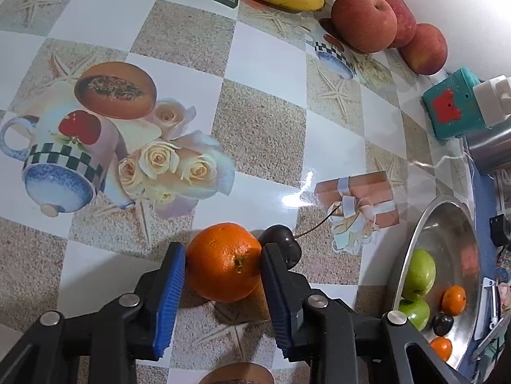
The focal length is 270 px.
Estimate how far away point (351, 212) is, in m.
0.187
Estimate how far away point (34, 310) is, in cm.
10.9
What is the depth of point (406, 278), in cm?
16.0
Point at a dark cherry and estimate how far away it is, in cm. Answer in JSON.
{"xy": [279, 235], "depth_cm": 14.5}
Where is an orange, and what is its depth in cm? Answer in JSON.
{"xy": [223, 254], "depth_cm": 11.9}
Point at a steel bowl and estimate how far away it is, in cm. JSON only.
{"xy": [445, 233], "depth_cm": 22.6}
